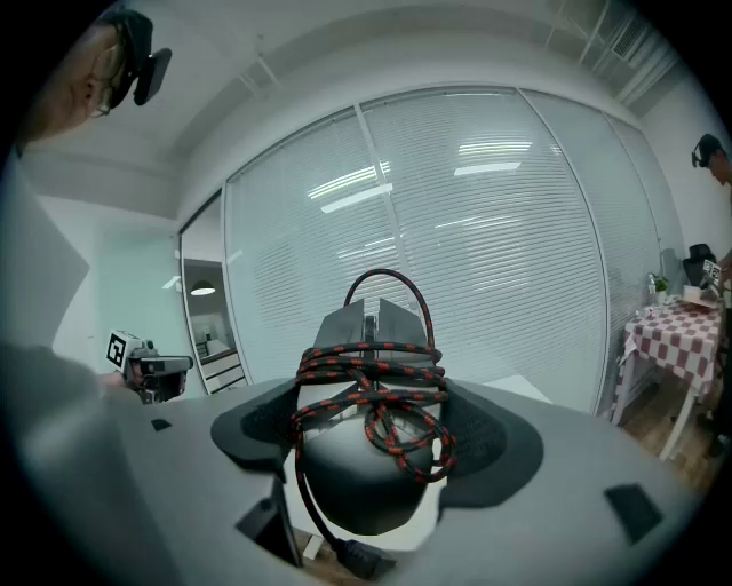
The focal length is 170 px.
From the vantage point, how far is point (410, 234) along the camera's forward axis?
30.60 inches

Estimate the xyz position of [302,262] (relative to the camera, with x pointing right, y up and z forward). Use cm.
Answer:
(-35.5, 15.4, 91.0)

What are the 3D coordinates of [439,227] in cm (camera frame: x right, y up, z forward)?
(34.1, 29.8, 75.0)

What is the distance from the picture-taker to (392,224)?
0.80 metres

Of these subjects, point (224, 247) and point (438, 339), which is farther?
point (224, 247)

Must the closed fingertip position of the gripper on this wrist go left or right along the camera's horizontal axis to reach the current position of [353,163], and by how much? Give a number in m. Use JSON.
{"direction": "left", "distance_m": 0.067}

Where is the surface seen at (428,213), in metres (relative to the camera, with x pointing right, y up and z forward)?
(0.292, 0.368, 0.759)

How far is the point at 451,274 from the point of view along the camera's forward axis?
0.74m

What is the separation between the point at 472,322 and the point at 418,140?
1.01m

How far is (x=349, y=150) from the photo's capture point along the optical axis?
0.85m

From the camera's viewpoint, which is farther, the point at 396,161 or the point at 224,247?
the point at 224,247

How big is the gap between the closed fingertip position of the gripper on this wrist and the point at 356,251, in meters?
0.78

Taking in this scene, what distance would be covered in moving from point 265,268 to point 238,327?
49.2 cm

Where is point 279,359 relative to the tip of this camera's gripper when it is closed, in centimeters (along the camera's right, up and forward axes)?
(-53.1, -37.5, 85.1)

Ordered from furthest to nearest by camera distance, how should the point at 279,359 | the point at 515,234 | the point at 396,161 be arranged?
the point at 279,359, the point at 396,161, the point at 515,234

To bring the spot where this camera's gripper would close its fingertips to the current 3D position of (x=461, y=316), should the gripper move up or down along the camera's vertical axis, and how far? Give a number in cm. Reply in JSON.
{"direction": "down", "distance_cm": 6.6}

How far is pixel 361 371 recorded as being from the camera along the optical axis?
0.247 feet

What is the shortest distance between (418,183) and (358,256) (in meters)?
0.48

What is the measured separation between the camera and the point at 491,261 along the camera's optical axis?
0.70 metres

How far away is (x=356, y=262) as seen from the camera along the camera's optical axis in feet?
2.76

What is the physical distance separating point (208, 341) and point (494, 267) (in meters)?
7.03

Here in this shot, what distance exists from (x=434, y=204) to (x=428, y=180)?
0.457ft

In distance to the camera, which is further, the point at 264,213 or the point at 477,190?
the point at 264,213

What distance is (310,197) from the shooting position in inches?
35.55

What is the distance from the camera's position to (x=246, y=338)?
102.0 centimetres

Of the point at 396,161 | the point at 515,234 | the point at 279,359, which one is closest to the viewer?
the point at 515,234

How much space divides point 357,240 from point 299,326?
0.56m
